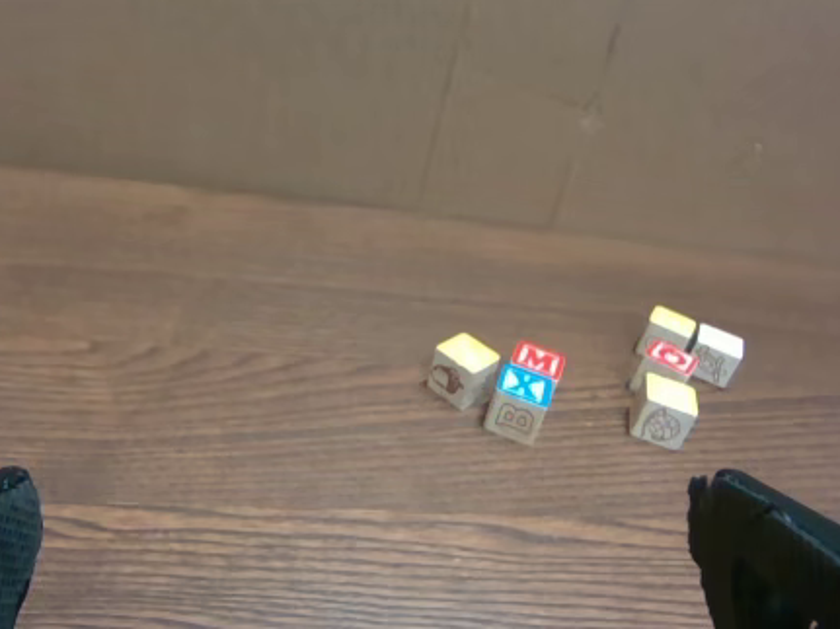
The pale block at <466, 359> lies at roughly thirty-seven centimetres from the camera.
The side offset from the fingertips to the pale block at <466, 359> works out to six centimetres to the right.
